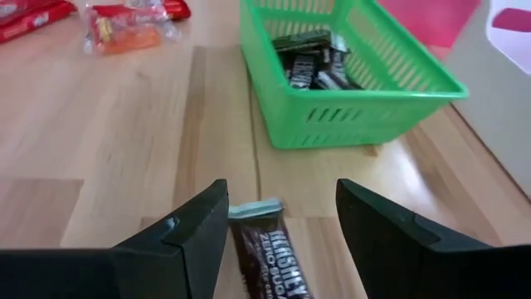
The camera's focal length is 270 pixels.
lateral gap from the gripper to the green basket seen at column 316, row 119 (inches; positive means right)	0.7
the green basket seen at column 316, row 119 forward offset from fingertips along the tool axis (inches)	1.6
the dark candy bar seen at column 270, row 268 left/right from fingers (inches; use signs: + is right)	-0.3
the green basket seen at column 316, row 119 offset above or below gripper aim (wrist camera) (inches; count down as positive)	-0.8
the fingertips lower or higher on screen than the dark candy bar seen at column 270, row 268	higher
